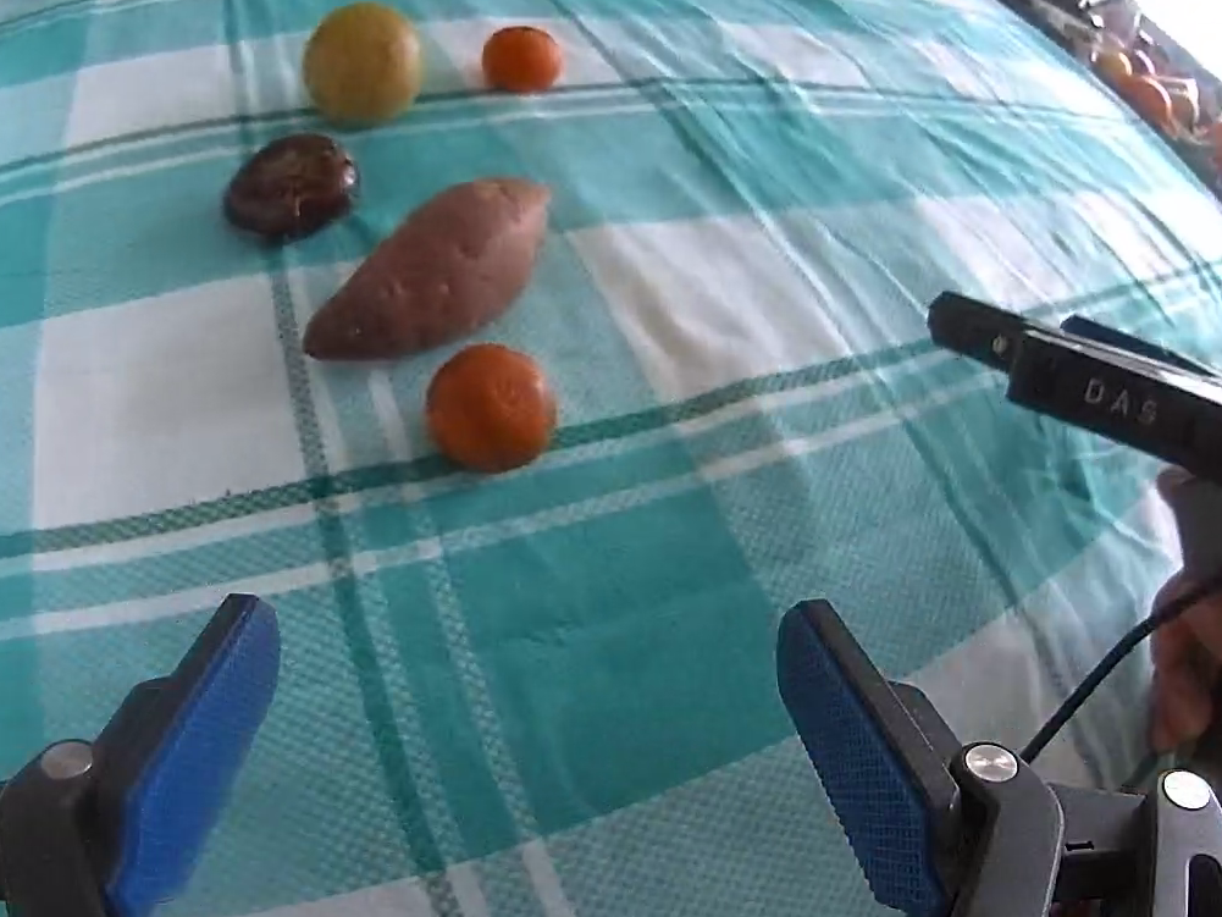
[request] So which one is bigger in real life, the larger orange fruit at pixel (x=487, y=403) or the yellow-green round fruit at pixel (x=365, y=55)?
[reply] The yellow-green round fruit.
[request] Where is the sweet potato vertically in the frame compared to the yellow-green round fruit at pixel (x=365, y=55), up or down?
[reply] Down.
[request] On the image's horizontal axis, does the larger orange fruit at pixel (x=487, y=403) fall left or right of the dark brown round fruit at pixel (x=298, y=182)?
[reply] Right.
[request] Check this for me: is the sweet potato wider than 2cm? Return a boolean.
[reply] True
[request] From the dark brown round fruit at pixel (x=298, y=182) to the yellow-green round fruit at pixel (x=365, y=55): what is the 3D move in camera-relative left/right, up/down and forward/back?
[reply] Right by 1.2cm; up by 6.0cm; forward by 3.3cm.
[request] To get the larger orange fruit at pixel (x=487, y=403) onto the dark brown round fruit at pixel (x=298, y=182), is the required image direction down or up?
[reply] Up.
